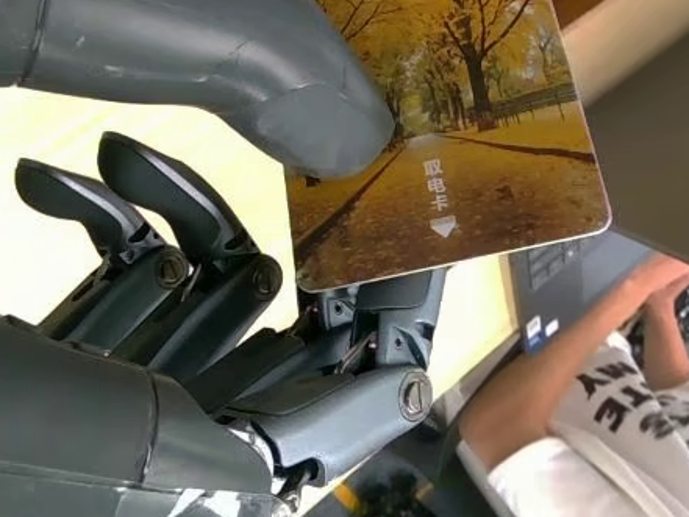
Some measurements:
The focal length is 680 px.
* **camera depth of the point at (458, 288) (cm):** 55.8
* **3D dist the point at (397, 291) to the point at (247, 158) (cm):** 25.6
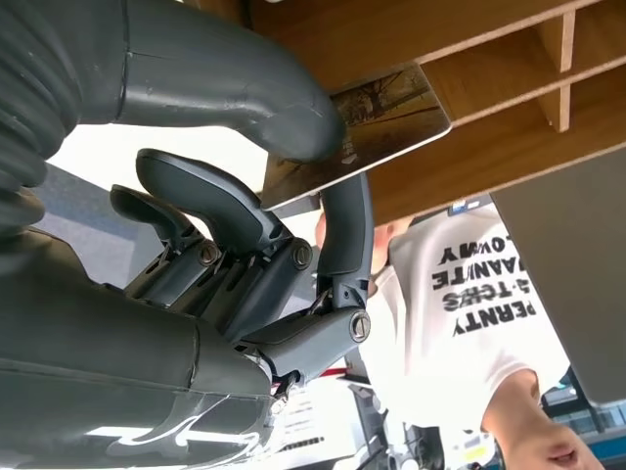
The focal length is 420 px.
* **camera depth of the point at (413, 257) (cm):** 84.8
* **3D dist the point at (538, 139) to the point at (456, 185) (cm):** 3.4
